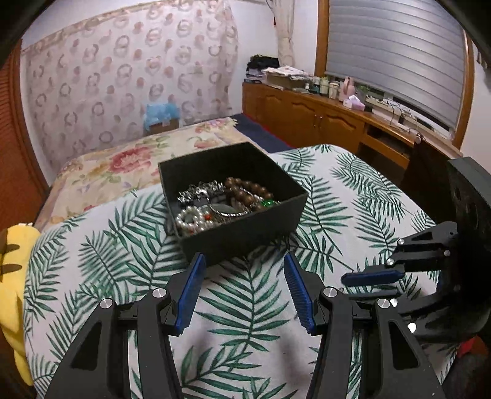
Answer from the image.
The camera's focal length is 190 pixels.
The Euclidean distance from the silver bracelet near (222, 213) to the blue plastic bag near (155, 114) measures 74.6 inches.
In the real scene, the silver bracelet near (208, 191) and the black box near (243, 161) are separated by 2.6 inches, point to point.
